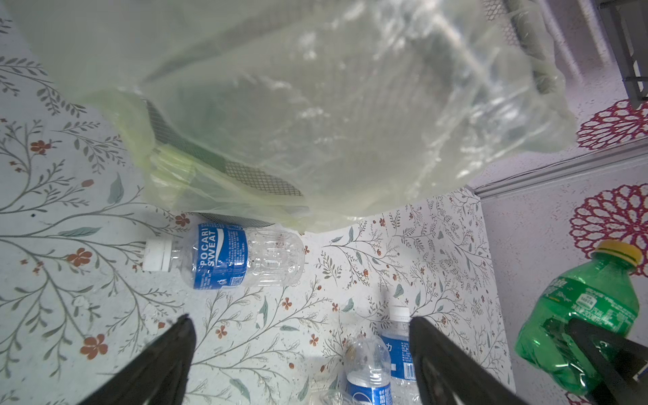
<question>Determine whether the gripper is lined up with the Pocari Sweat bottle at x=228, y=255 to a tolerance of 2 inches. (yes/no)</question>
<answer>no</answer>
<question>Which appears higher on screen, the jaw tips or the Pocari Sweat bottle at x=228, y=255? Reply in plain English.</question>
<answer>The Pocari Sweat bottle at x=228, y=255 is higher in the picture.</answer>
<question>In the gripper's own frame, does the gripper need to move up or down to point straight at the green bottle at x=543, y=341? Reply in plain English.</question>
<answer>You'd move down.</answer>
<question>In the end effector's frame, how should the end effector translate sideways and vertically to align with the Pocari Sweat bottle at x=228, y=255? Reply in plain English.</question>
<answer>Shift 3 inches left and 2 inches down.</answer>
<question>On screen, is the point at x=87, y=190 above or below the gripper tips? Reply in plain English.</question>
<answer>In the image, the point at x=87, y=190 is above the gripper tips.</answer>
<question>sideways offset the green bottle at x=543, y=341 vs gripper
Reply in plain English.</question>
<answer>Probably 10 inches right.</answer>
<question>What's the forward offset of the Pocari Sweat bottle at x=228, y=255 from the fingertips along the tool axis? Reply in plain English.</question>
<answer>4 inches more.</answer>
